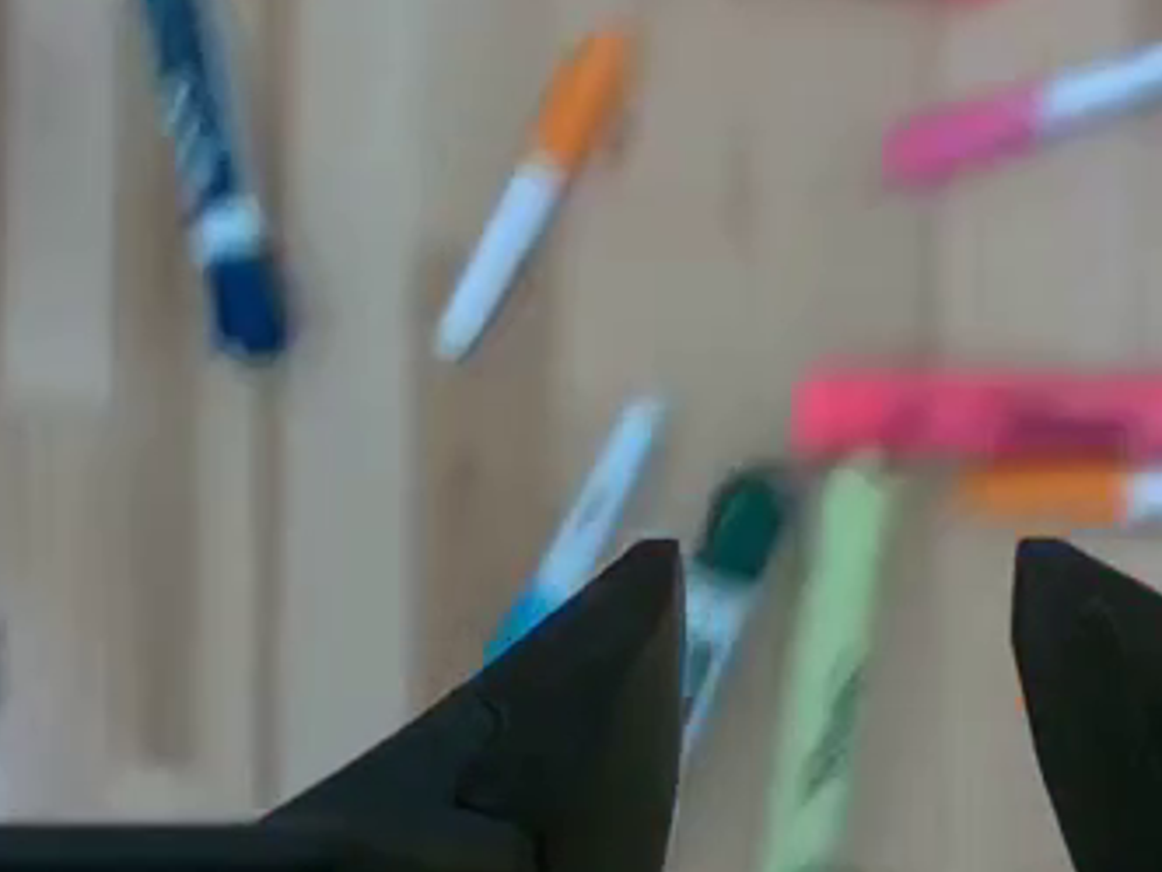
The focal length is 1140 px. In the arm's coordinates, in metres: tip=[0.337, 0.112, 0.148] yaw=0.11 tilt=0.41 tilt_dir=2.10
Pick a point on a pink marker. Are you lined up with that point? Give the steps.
Pink marker: pixel (1069, 411)
Where the gripper would land: (905, 471)
Offset right in the image: about 0.036 m
Offset up in the image: about 0.014 m
Image right, in the arm's axes = (cos(yaw), sin(yaw)) = (cos(0.11), sin(0.11)) = (0.994, 0.110)
Image up, in the arm's axes = (-sin(yaw), cos(yaw)) = (-0.110, 0.994)
Move = offset right * image right + offset up * image up = 0.036 * (0.994, 0.110) + 0.014 * (-0.110, 0.994) = (0.034, 0.018) m
Goal = tip + move = (0.337, 0.112) + (0.034, 0.018) = (0.371, 0.130) m
Length of the move = sqrt(0.034^2 + 0.018^2) = 0.038 m
Lined up (within 0.02 m)? 0.038 >= 0.02, so no
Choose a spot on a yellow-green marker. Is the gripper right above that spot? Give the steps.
Yellow-green marker: pixel (820, 744)
Where the gripper would land: (905, 471)
Offset right in the image: about -0.018 m
Offset up in the image: about -0.060 m
Image right, in the arm's axes = (cos(yaw), sin(yaw)) = (cos(0.11), sin(0.11)) = (0.994, 0.110)
Image up, in the arm's axes = (-sin(yaw), cos(yaw)) = (-0.110, 0.994)
Move = offset right * image right + offset up * image up = -0.018 * (0.994, 0.110) + (-0.060) * (-0.110, 0.994) = (-0.011, -0.062) m
Goal = tip + move = (0.337, 0.112) + (-0.011, -0.062) = (0.326, 0.050) m
Length of the move = sqrt((-0.011)^2 + (-0.062)^2) = 0.063 m
Lined up (within 0.02 m)? 0.063 >= 0.02, so no
